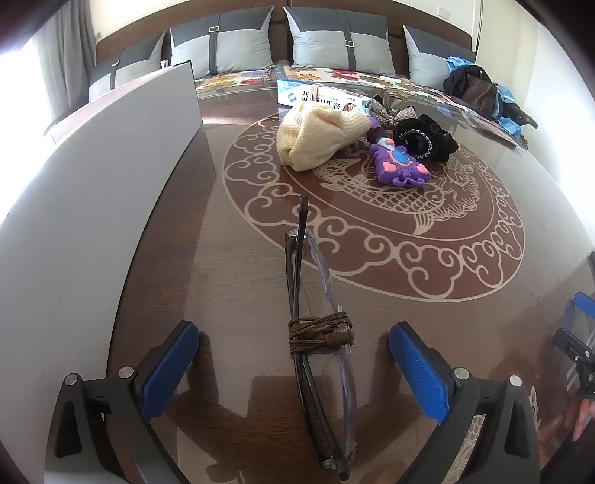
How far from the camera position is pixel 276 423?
0.290ft

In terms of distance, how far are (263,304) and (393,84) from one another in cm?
112.1

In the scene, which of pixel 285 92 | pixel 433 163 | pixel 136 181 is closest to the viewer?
pixel 136 181

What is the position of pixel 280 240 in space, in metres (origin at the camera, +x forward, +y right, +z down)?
(0.148, -0.007, -0.012)

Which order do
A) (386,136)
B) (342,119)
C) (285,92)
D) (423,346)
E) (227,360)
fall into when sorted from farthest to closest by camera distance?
(285,92) > (386,136) > (342,119) > (227,360) > (423,346)

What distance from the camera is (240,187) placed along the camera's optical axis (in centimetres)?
17.9

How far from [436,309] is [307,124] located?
152 mm

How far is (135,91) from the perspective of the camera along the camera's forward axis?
0.358 ft

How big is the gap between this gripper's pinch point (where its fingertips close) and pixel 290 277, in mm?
24

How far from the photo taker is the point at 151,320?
0.382 ft

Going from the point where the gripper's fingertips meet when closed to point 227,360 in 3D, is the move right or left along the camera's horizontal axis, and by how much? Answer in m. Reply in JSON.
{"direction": "left", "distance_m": 0.032}

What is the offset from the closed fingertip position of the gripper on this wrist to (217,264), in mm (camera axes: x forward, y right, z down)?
(8, -46, -31)

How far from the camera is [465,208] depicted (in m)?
0.170

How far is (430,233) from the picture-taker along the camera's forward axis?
15.2 cm

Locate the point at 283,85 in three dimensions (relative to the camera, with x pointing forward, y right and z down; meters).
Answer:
(0.264, -0.012, -0.251)

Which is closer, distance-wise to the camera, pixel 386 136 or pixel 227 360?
pixel 227 360

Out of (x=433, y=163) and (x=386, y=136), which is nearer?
(x=386, y=136)

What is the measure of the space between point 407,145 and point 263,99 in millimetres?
263

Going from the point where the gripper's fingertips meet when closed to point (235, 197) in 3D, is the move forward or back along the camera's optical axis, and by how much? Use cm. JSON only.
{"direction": "forward", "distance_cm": 4.2}

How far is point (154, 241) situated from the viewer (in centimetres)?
15.0

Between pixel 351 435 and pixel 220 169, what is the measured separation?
0.735 feet

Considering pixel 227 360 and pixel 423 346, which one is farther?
pixel 227 360

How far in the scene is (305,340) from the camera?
0.108 m

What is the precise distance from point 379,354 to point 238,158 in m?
0.204

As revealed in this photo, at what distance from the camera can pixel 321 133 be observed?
0.510 feet

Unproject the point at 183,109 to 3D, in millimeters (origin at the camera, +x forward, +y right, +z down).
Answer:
(200, -124, -170)

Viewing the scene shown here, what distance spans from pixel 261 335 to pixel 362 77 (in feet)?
3.712
